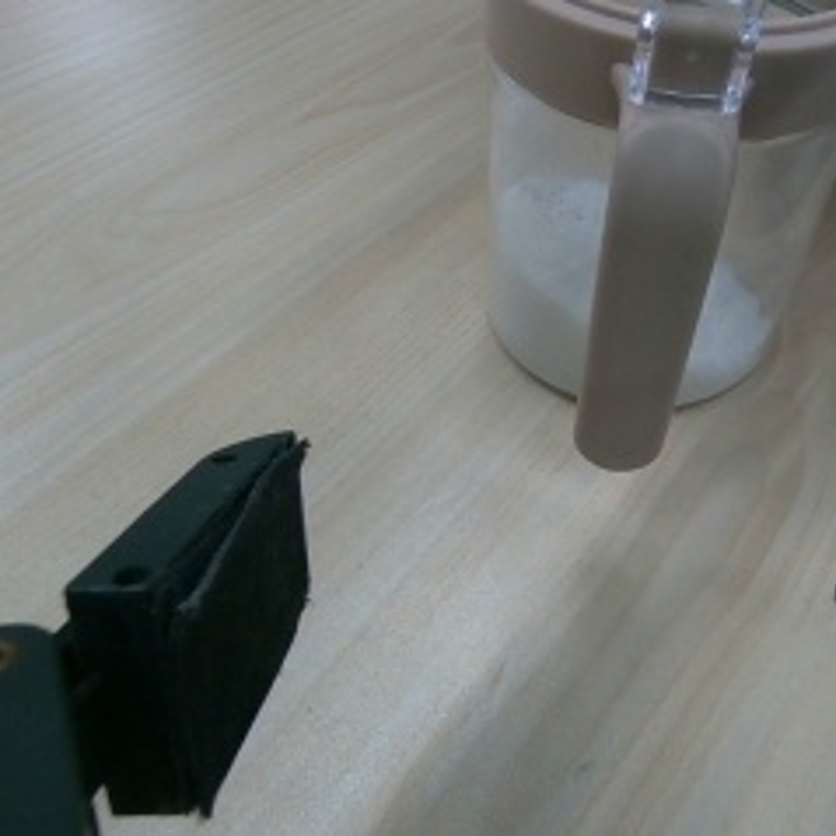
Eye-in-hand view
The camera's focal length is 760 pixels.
- would the handle seen at <648, 285> be more than 3 cm across
True or false?
- False.
